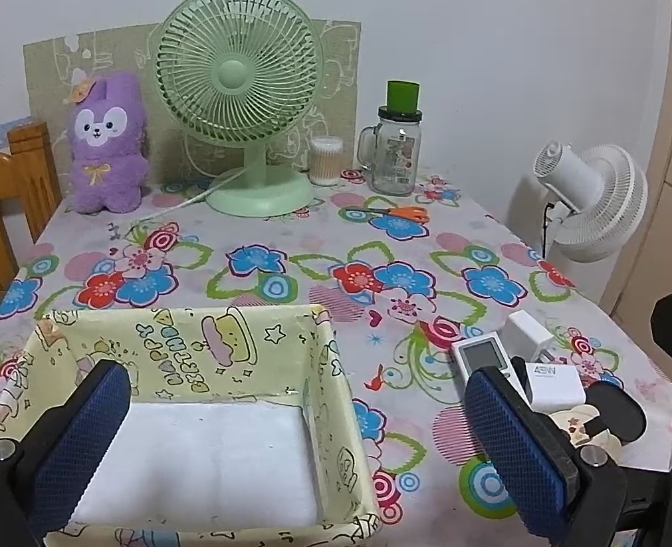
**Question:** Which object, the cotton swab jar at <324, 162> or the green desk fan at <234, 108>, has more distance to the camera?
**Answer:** cotton swab jar

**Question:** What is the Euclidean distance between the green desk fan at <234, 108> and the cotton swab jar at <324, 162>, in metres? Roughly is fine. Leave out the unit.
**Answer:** 0.24

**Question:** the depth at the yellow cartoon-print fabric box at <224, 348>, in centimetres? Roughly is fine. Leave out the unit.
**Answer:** 26

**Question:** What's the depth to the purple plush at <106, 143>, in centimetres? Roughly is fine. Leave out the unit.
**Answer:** 51

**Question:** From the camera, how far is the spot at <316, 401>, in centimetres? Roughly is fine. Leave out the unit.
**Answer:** 25

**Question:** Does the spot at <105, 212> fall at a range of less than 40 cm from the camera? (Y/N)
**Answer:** N

